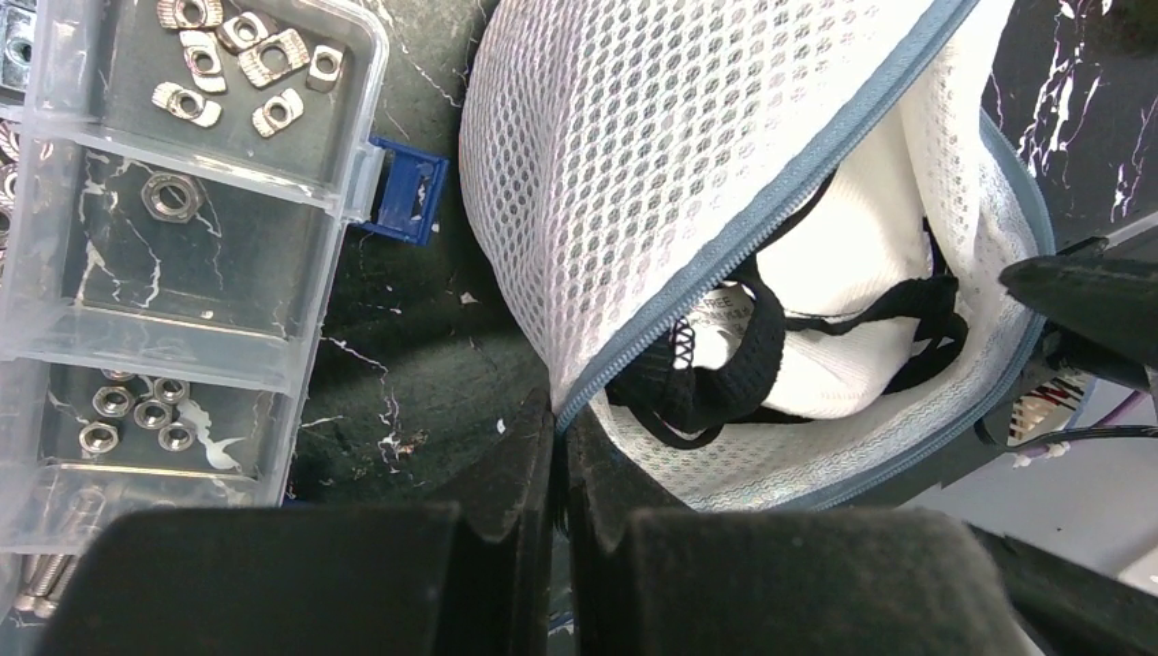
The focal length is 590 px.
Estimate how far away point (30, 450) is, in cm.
17.1
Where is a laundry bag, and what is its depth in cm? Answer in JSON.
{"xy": [754, 197], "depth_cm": 10.5}
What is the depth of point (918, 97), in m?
0.161
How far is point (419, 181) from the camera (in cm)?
17.1
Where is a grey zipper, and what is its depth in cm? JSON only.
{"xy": [858, 116], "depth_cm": 10.2}
